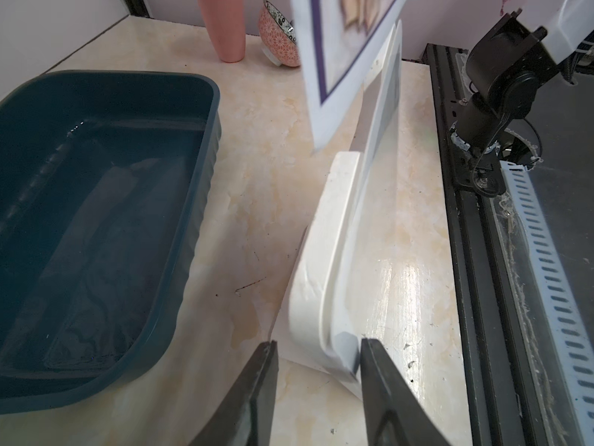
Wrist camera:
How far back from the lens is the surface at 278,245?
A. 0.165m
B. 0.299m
B.

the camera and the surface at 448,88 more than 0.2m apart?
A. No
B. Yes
B.

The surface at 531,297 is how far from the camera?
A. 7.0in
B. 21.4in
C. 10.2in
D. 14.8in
C.

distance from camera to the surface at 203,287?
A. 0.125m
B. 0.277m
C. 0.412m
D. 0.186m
B.

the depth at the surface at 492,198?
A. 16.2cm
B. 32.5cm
B.

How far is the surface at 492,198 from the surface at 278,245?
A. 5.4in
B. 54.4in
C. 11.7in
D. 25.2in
C.

